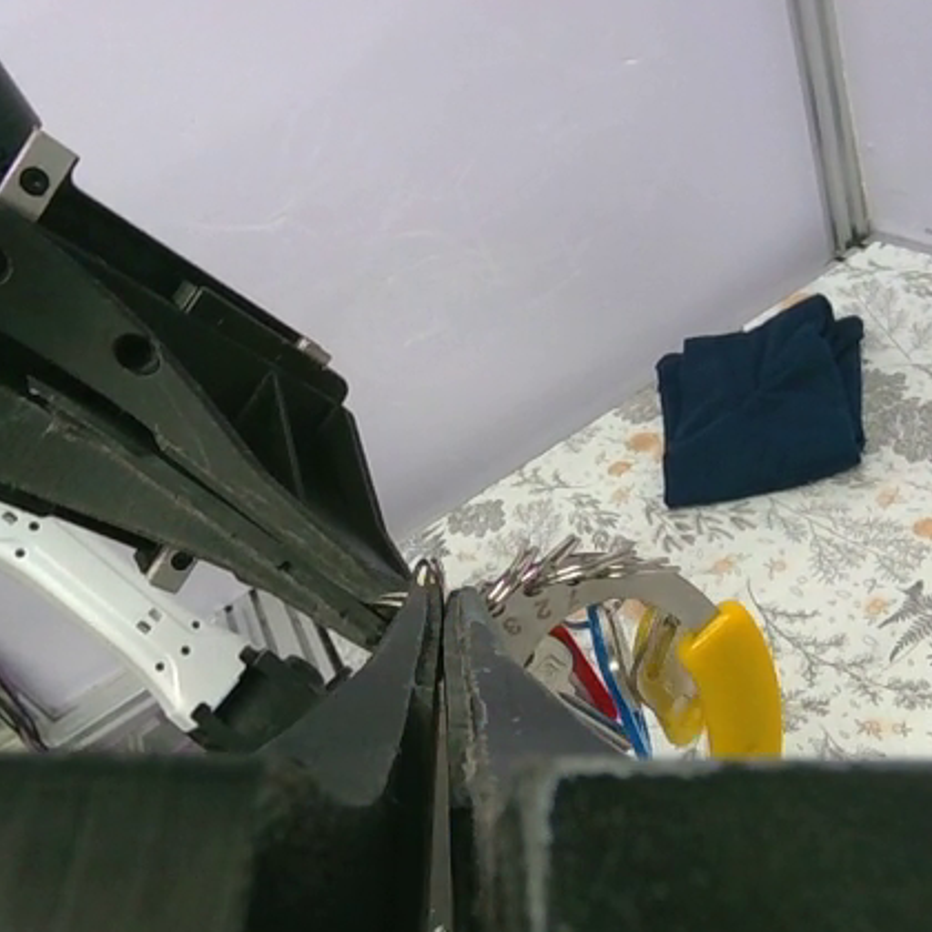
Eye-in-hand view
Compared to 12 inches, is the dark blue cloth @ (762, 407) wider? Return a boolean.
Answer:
False
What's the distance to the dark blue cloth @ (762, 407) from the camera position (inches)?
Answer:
About 29.1 inches
